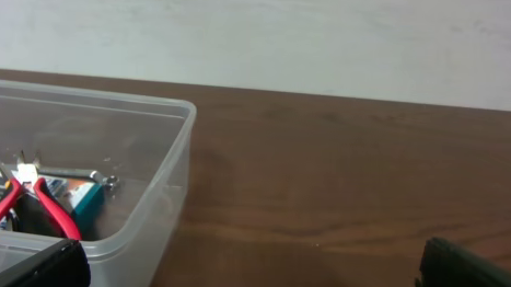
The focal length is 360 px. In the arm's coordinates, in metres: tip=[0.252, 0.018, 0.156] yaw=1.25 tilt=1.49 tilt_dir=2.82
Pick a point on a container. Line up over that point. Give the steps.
Container: pixel (117, 134)
Going straight down, the gripper lands: below the picture
Error right in the picture ≈ -0.128 m
Error up in the picture ≈ 0.244 m
Picture right, in the arm's axes = (cos(yaw), sin(yaw)) = (cos(1.25), sin(1.25)) = (0.315, 0.949)
Picture up, in the arm's axes = (-sin(yaw), cos(yaw)) = (-0.949, 0.315)
Move = error right × picture right + error up × picture up = -0.128 × (0.315, 0.949) + 0.244 × (-0.949, 0.315) = (-0.272, -0.045) m
Goal = tip + move = (0.252, 0.018) + (-0.272, -0.045) = (-0.020, -0.027) m
Length of the move = √((-0.272)² + (-0.045)²) = 0.276 m
Lined up before moving (within 0.02 m)? 0.276 ≥ 0.02, so no
